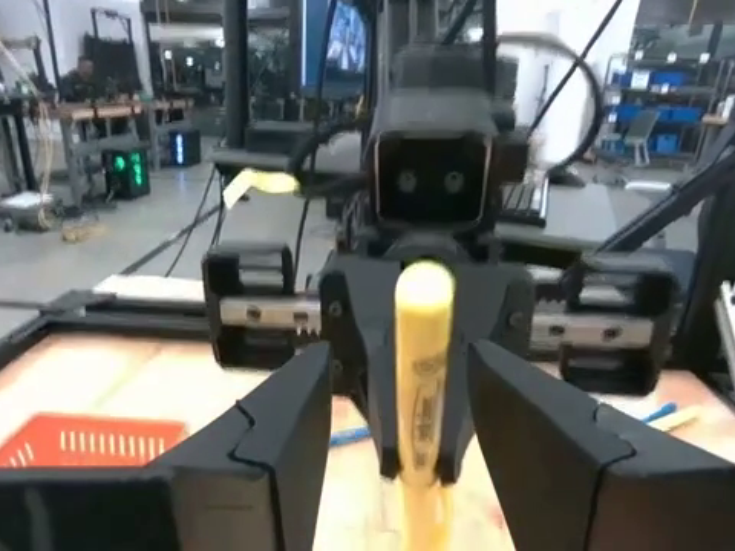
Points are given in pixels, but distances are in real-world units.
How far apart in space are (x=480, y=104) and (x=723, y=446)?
1.344 feet

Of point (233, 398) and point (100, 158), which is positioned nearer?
point (233, 398)

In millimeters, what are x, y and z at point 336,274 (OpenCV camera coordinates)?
(-12, 0, 186)

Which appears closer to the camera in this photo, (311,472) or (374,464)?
(311,472)

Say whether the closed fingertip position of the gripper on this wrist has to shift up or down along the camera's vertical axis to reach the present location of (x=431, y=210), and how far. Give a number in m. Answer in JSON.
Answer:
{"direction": "up", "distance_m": 0.047}

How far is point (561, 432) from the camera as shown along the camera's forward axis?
0.067 metres

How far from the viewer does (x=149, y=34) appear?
4.751 m

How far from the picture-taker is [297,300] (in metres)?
0.210

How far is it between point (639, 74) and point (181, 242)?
4.816 meters

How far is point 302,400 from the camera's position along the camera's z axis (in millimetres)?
75

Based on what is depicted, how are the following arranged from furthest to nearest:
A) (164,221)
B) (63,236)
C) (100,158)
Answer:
(100,158), (164,221), (63,236)

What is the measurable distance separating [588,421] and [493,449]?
0.026m

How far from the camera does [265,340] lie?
0.218 m

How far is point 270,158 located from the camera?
0.956 m

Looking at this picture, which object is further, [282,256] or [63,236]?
[63,236]

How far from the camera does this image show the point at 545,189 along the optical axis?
1.044 meters

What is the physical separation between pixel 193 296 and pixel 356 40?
0.707 m

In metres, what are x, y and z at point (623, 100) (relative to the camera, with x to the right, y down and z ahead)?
(2.723, -1.863, 5.285)

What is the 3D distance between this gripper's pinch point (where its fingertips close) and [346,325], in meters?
0.083

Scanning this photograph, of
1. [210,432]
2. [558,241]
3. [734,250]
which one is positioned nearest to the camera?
[210,432]

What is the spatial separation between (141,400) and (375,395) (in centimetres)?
38.3

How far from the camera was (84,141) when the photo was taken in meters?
4.350

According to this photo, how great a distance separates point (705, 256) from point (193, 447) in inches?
23.20

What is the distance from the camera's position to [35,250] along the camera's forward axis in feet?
10.564

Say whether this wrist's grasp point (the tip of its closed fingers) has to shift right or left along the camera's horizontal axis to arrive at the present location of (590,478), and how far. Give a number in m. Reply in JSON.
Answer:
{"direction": "right", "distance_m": 0.019}

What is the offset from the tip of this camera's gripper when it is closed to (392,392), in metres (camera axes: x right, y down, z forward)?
(-0.001, 0.013, 0.031)

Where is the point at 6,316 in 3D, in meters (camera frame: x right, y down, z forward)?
(-1.770, 0.199, 2.374)
